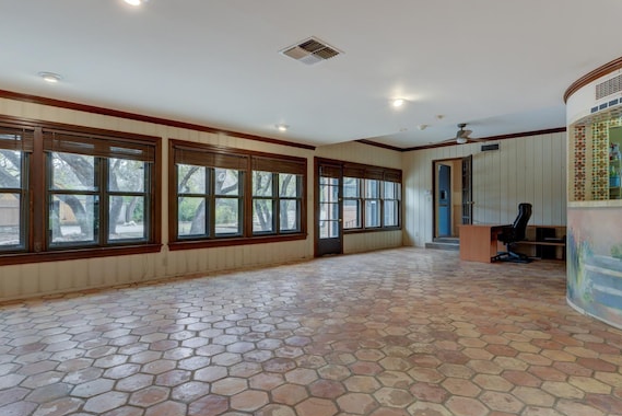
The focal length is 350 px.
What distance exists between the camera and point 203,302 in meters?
4.08

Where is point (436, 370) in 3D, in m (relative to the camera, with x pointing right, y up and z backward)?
(0.85, -1.10, -2.36)

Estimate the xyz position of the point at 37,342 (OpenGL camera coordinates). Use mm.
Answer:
(-2259, -1107, -2920)

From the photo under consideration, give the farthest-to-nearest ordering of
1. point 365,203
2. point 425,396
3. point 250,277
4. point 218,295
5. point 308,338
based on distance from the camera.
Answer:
point 365,203, point 250,277, point 218,295, point 308,338, point 425,396

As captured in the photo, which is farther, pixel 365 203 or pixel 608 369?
pixel 365 203

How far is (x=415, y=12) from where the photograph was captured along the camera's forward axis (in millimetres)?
2508

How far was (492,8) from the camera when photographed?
8.03ft

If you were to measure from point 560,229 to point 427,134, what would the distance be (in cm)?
339

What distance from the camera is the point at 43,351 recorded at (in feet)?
8.93

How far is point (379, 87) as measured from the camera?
4054 mm

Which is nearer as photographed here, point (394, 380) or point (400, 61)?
point (394, 380)

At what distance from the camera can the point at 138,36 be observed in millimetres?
2861

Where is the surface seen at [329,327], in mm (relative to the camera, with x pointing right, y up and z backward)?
(171, -1096, -3213)

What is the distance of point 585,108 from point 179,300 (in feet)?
16.3

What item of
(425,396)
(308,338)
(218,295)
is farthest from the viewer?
(218,295)

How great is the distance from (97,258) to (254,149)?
3.16m

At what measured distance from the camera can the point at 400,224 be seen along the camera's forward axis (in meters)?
9.87

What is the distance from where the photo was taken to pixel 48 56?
3.24 meters

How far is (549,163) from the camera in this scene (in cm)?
752

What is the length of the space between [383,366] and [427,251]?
6.66 m

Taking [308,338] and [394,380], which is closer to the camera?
[394,380]

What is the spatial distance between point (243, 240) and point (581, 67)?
210 inches

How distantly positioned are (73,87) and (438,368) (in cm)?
468
